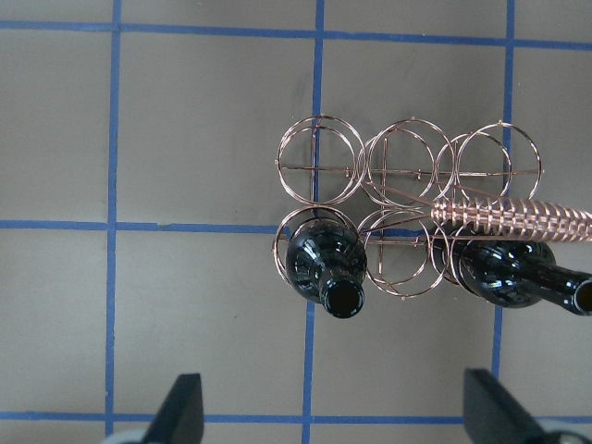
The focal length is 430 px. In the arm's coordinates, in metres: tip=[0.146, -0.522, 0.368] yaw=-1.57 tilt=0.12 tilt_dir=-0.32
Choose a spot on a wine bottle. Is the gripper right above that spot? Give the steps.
Wine bottle: at (326, 258)
Going straight down, the gripper lands at: (303, 291)
Error right in the image: about 0.018 m
Error up in the image: about 0.029 m
Image right, in the arm's axes = (cos(yaw), sin(yaw)) = (cos(-1.57), sin(-1.57)) = (0.001, -1.000)
Image up, in the arm's axes = (-sin(yaw), cos(yaw)) = (1.000, 0.001)
Move = error right * image right + error up * image up = 0.018 * (0.001, -1.000) + 0.029 * (1.000, 0.001) = (0.029, -0.018) m
Target = tip + move = (0.146, -0.522) + (0.029, -0.018) = (0.175, -0.540) m
Length of the move = sqrt(0.029^2 + (-0.018)^2) = 0.034 m
Lined up (within 0.02 m)? 0.034 >= 0.02, so no
